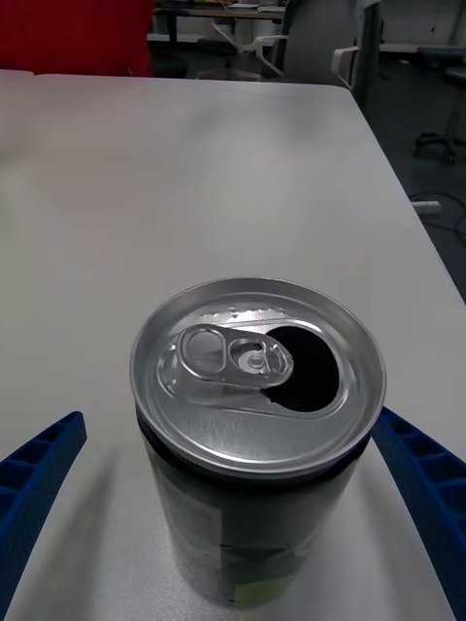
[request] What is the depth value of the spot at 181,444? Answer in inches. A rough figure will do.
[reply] The camera is 3 in from the spot at 181,444.
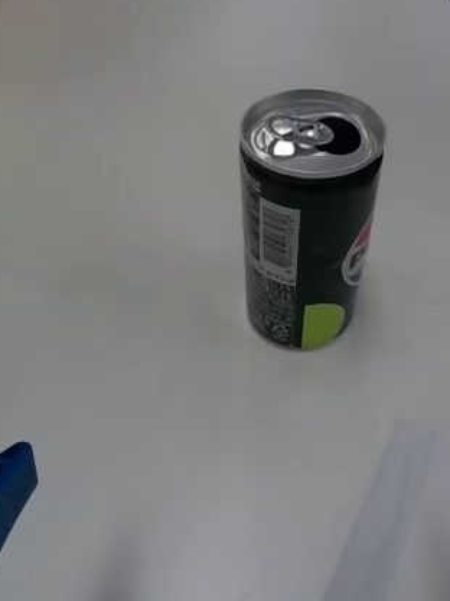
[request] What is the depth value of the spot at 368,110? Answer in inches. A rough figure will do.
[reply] The camera is 8 in from the spot at 368,110.
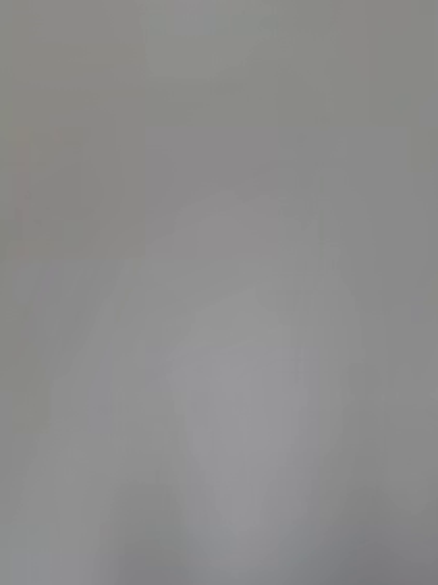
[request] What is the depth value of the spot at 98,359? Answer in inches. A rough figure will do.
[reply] The camera is 14 in from the spot at 98,359.
